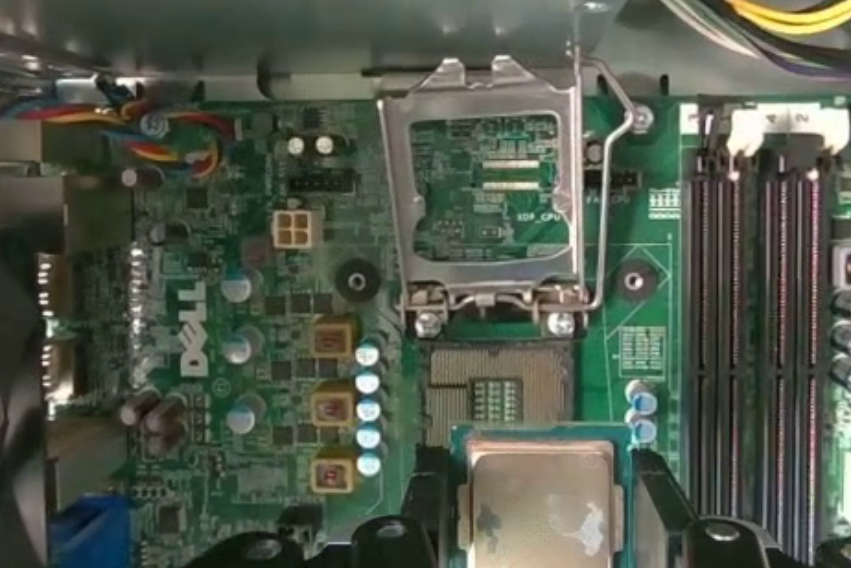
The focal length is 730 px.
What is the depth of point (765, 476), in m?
0.192
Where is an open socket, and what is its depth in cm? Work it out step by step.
Pixel: (494, 388)
Edge pixels: (424, 392), (571, 392)
Size in the image = 571 - 424 = 147 px
Physical size ~ 3.9 cm
Depth = focal length * physical size / size in the image = 730 * 3.9 / 147 = 19.4 cm
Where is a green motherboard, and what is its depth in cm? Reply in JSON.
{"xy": [233, 303], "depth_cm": 19.9}
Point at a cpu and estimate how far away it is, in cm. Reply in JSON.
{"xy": [540, 517], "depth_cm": 15.1}
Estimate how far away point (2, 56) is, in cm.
16.7
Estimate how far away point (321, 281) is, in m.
0.199
